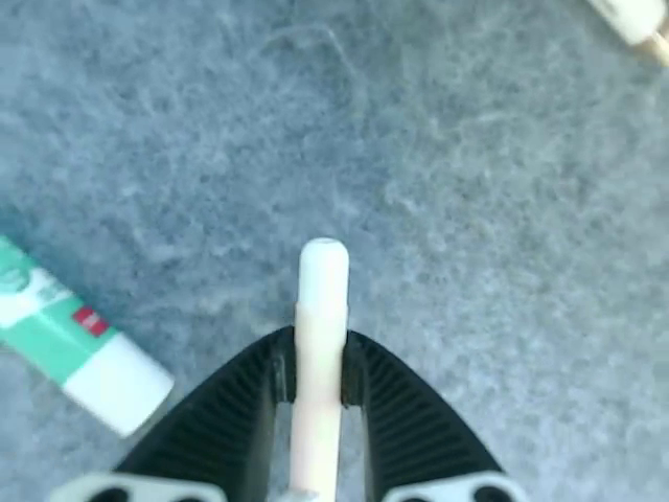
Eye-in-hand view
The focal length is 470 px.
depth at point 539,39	12.1 cm.
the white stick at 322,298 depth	11.8 cm.
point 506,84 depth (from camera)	12.4 cm.
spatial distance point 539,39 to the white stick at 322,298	8.7 cm.
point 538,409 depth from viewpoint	14.3 cm.
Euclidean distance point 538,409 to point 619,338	3.2 cm.
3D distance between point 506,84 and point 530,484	11.9 cm.
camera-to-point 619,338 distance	14.0 cm.
